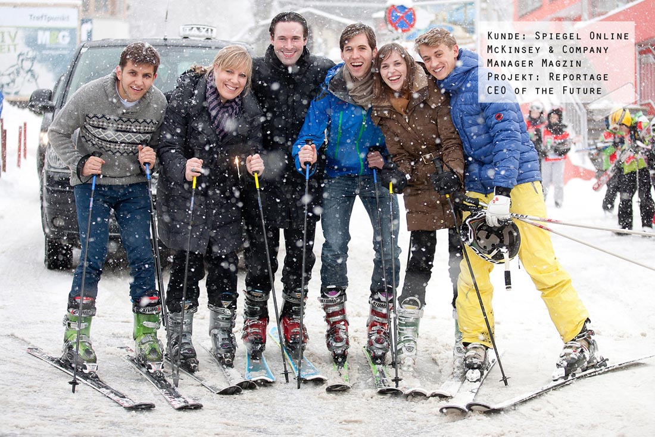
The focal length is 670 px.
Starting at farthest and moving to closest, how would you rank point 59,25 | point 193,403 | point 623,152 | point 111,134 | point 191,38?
point 59,25
point 623,152
point 191,38
point 111,134
point 193,403

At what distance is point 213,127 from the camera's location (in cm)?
423

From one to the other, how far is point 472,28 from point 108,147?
23.4m

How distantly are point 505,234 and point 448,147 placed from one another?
2.12ft

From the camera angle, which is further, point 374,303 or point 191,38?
point 191,38

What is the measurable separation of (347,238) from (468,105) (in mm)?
1144

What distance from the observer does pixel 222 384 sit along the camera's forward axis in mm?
3889

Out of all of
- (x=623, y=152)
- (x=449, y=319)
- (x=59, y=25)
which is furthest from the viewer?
(x=59, y=25)

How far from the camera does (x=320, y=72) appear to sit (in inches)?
174

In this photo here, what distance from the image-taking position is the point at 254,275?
4.43 meters

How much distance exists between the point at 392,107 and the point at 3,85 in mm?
27586

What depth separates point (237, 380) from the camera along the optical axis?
12.9ft

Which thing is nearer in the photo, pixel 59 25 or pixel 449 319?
pixel 449 319

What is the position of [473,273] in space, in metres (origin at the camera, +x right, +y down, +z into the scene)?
(0.91, 0.34, 4.19)

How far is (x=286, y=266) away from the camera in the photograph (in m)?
4.49

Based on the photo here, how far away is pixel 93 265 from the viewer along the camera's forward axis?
4152 mm

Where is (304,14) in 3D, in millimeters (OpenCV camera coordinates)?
(-1048, -9311, 30656)

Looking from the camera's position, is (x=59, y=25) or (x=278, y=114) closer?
(x=278, y=114)

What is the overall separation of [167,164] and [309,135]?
91 cm

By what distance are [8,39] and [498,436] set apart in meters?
29.7

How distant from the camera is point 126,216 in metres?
4.25

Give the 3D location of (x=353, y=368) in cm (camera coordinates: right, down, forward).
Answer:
(17, 96, 430)

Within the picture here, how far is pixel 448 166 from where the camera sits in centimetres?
417
